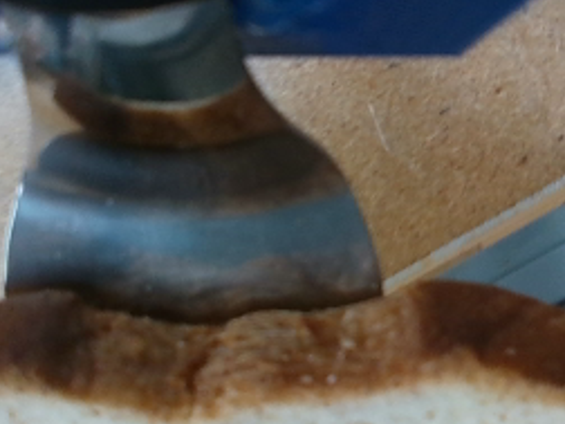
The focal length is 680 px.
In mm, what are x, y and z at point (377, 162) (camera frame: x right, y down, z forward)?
(35, -18, 251)

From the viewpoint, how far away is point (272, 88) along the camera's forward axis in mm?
245

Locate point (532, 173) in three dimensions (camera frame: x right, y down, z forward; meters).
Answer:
(0.092, -0.014, 0.250)

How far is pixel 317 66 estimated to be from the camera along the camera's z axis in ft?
0.794

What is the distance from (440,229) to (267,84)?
8.4 cm

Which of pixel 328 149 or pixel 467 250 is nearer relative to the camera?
pixel 467 250

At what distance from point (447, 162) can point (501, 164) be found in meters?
0.020

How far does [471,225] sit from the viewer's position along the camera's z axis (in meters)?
0.256

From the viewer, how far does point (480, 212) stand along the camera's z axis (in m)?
0.254

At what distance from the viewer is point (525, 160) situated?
0.816 feet

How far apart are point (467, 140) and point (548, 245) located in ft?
0.232

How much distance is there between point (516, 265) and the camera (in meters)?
0.187

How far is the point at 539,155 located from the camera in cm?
24.8

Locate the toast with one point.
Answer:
(297, 407)

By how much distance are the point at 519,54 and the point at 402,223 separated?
7.2 centimetres

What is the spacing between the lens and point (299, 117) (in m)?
0.248
